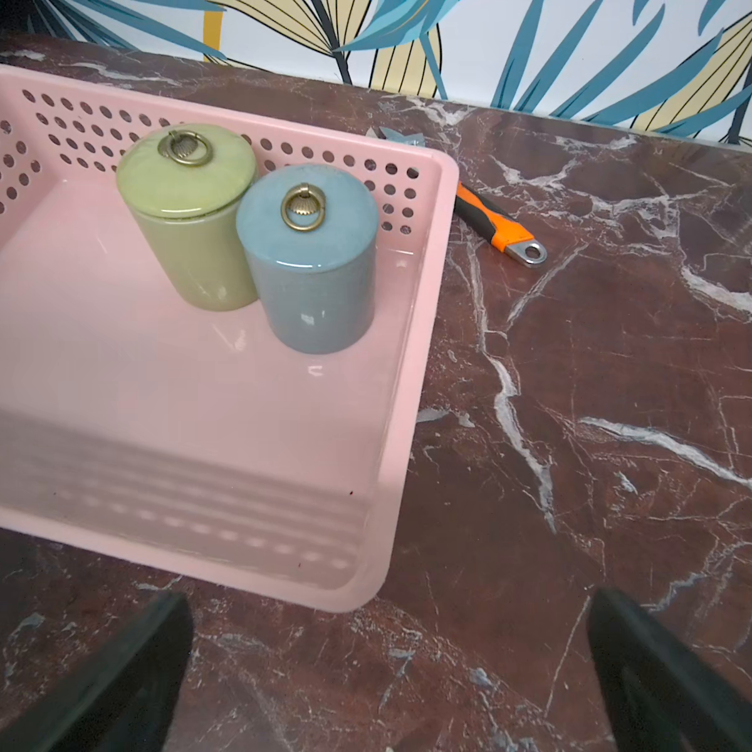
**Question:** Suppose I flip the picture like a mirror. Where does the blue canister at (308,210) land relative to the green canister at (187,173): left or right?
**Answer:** left

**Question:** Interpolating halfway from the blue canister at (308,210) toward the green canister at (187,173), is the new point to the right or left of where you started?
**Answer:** left

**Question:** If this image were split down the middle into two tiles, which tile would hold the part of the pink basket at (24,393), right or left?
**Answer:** left

